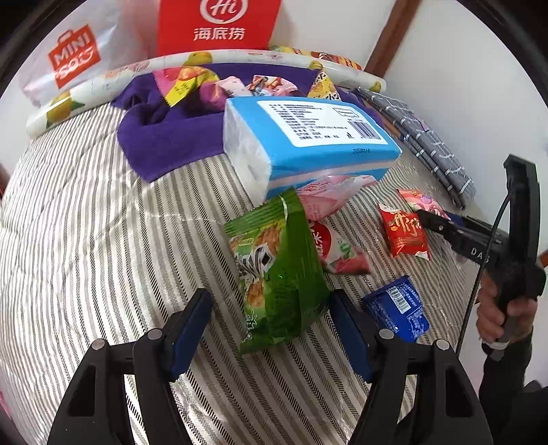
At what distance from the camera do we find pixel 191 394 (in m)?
0.093

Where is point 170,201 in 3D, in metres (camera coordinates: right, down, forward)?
(-0.080, -0.029, 0.154)

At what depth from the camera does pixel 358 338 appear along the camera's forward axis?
74mm

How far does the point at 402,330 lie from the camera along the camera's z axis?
0.121 meters

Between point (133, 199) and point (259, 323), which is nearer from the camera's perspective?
point (259, 323)

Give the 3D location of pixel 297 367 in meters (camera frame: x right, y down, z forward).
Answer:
(0.017, 0.082, 0.115)

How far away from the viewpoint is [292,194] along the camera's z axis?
0.093 meters

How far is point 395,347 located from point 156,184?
196mm

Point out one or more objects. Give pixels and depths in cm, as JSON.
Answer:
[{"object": "green bag", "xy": [277, 270], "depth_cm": 9.5}]

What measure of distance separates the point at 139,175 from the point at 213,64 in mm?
256

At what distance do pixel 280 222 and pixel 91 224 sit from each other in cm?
15.6

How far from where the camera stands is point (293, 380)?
0.110 metres

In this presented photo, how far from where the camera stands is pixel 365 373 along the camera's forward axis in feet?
0.200

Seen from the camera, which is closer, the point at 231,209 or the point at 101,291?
the point at 101,291

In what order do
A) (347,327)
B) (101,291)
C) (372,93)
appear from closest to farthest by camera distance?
(347,327) < (101,291) < (372,93)

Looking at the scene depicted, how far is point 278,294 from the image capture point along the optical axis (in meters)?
0.096

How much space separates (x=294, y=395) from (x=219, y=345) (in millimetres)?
58

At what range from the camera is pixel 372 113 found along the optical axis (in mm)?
267
